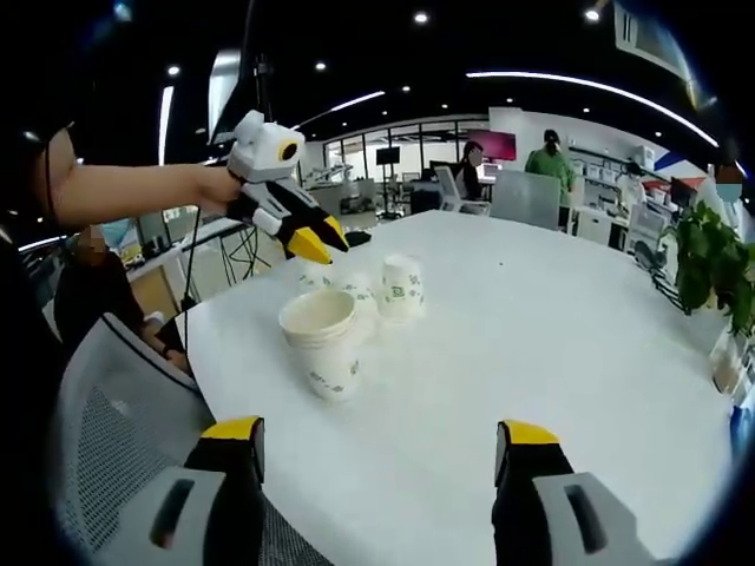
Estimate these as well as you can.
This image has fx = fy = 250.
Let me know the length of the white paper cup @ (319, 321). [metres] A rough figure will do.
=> ~0.11 metres
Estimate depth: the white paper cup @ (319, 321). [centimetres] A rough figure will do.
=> ~25 centimetres
